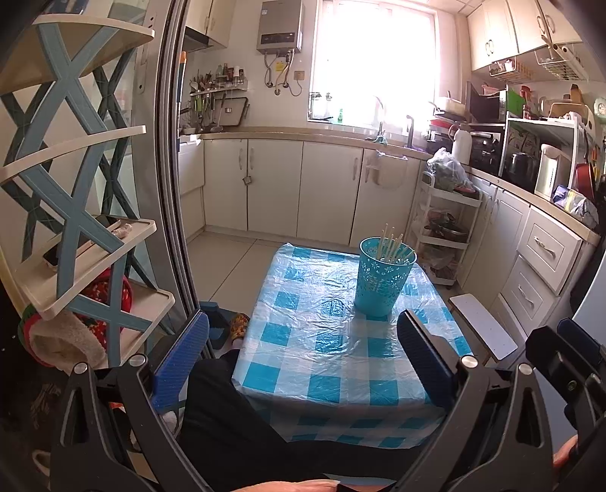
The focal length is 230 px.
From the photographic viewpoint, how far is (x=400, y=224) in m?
1.447

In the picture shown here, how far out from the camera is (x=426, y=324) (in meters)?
0.500

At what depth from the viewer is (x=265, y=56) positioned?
147.5 centimetres

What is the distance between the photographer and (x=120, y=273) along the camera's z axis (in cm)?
26.3

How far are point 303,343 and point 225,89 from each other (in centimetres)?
198.4

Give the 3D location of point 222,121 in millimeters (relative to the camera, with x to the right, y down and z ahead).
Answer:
(-662, -1053, 1681)

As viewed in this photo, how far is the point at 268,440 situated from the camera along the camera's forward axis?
262 millimetres

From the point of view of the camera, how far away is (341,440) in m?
0.408

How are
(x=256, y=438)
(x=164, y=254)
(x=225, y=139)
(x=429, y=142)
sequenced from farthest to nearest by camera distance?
(x=429, y=142) > (x=225, y=139) > (x=164, y=254) > (x=256, y=438)

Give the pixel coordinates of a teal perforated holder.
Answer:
(383, 281)

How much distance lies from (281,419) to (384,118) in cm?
200.5

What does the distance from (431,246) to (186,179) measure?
1619mm

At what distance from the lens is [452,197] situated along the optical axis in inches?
41.52

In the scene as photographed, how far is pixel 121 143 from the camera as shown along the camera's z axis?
0.908 feet

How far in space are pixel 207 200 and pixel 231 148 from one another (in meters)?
0.445

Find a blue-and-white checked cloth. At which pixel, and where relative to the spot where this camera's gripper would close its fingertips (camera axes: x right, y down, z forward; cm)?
(318,352), offset (3.4, 17.3, 29.4)

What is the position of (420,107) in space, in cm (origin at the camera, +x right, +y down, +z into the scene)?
(101.8, -118.6, 153.7)

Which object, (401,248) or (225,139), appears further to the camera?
(225,139)

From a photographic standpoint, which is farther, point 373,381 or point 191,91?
point 191,91

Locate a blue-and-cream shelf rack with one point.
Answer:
[76, 235]
